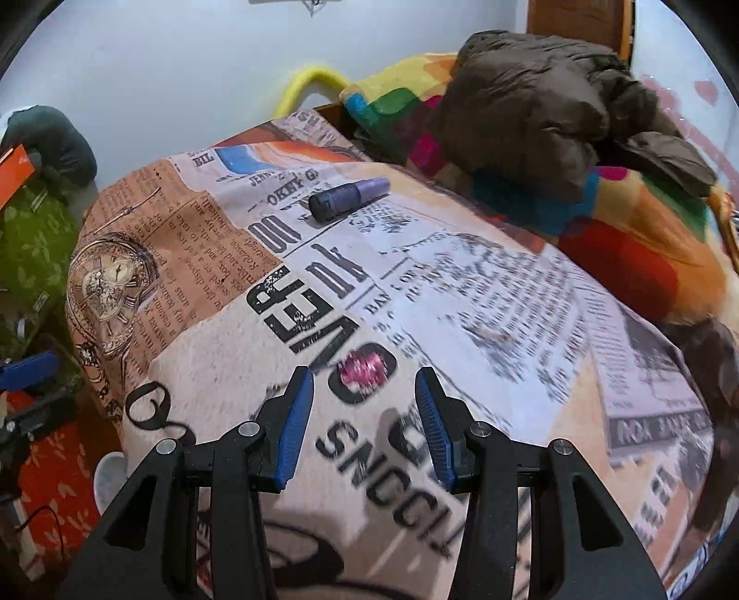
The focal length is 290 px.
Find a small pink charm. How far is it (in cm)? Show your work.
Position in the image: (364, 373)
Edge pixels: (346, 387), (380, 355)
Size in pixels = sqrt((380 - 346)^2 + (387 - 355)^2) = 47 px
Physical size ≈ 2.7 cm
Depth = focal length * physical size / size in pixels = 290 * 2.7 / 47 = 16.7 cm
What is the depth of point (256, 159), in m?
0.333
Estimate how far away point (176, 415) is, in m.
0.144
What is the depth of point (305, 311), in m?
0.189
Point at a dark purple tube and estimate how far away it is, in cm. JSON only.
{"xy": [348, 199], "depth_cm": 24.4}
